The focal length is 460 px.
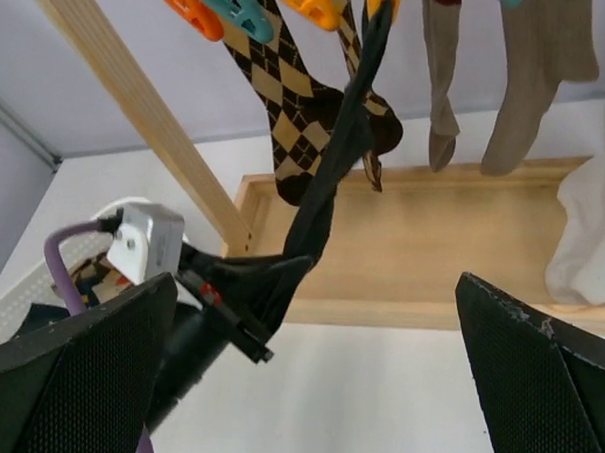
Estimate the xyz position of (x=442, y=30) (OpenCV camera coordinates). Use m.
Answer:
(0.115, -0.161, 0.365)

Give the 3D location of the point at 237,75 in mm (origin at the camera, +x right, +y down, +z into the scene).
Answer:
(-117, -274, 824)

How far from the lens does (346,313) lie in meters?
0.594

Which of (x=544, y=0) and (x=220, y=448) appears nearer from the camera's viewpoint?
(x=544, y=0)

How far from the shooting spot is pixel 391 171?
27.14 inches

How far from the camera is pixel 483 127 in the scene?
74.6cm

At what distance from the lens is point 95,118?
3.198 feet

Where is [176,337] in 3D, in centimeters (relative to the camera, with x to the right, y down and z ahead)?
(-8.8, 7.8, 32.7)

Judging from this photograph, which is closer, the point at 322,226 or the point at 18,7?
the point at 322,226

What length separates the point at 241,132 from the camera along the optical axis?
0.943m

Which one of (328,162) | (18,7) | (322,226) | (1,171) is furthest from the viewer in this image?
(1,171)

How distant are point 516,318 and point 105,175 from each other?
0.996m

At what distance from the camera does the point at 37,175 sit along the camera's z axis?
1068 millimetres

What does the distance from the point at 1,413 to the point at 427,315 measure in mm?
527

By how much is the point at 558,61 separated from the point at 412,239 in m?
0.325

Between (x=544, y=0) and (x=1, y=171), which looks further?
(x=1, y=171)

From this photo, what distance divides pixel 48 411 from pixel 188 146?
0.508m

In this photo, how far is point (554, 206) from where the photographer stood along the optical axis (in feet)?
2.039

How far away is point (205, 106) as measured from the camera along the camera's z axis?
2.948ft

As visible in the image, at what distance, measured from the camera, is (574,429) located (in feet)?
0.260

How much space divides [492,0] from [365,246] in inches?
15.81

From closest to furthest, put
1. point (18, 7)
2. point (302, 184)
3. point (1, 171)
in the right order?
1. point (302, 184)
2. point (18, 7)
3. point (1, 171)

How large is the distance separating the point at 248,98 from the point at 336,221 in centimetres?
31.6
